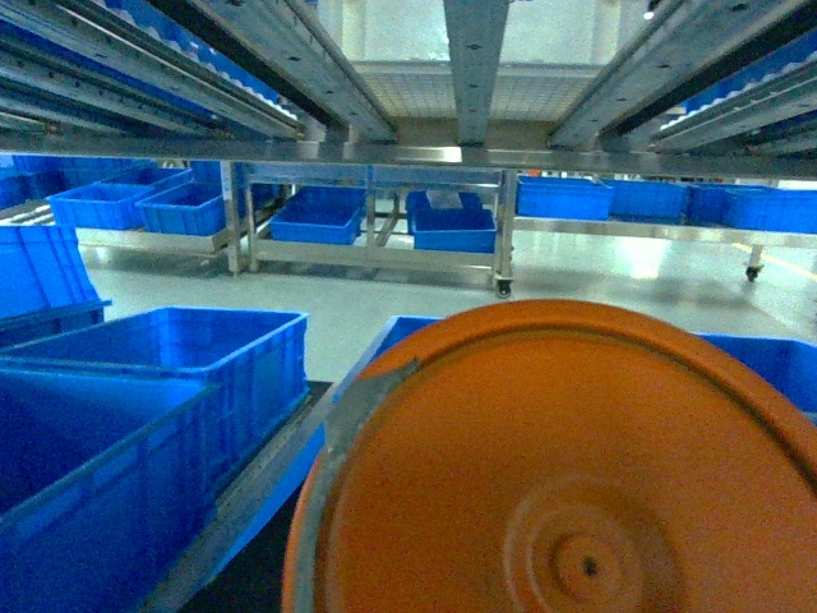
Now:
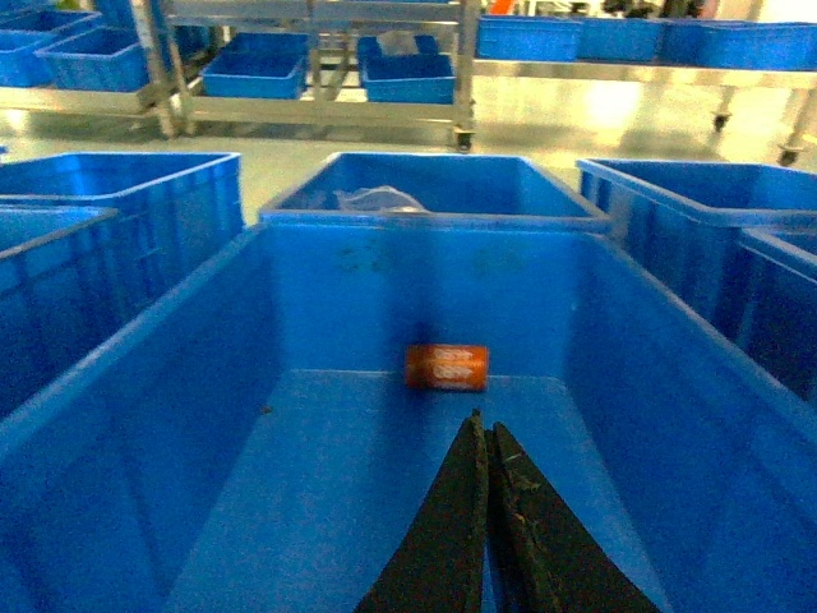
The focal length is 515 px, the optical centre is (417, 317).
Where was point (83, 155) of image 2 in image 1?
[174, 309]
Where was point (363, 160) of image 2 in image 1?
[417, 323]
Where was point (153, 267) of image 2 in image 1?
[230, 426]
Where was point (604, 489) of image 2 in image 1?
out of view
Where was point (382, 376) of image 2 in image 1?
hidden
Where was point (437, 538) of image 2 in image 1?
on the gripper
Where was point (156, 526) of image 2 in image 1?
out of view
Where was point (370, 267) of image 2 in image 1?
hidden
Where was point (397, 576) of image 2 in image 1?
on the gripper
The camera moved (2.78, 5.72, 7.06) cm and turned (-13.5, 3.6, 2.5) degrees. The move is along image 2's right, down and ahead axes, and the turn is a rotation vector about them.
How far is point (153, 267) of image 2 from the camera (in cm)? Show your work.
Same point in image 1: (230, 426)
Lens distortion: small
Corrected for the turn = (230, 426) rotated by (13.5, -3.6, -2.5) degrees = (200, 313)
Shift in x = 200 - 153 = 47 px
Pixels from centre = 200 - 417 = -217 px
Depth = (focal length × move right - pixels from centre × move ahead) / shift = (515 × 2.78 - (-217) × 7.06) / 47 = (1431.7 - (-1532.02)) / 47 = 2963.72 / 47 = 63.1 cm
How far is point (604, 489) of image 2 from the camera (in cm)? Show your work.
Same point in image 1: out of view, so can't triangulate
Depth ≈ 38.7 cm
